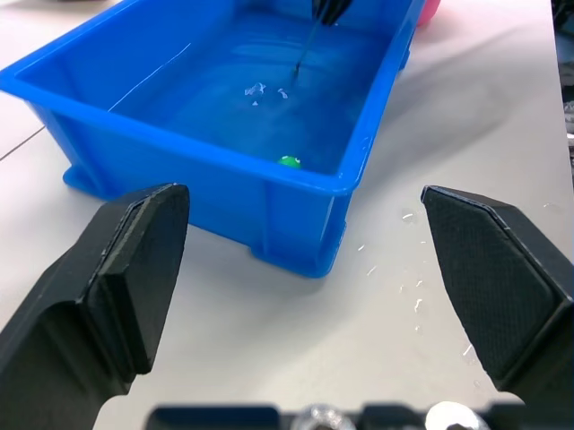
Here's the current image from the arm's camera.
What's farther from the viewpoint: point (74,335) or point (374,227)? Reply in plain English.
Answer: Looks like point (374,227).
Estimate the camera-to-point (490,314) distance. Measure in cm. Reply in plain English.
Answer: Roughly 7.0 cm from the viewpoint.
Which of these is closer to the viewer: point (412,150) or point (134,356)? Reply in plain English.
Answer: It looks like point (134,356) is nearer.
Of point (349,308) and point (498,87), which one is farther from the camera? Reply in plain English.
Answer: Point (498,87) is the farther one.
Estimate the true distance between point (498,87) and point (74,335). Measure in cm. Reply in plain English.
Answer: The distance is about 42.6 cm.
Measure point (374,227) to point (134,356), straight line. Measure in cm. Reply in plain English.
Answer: My estimate is 20.3 cm.
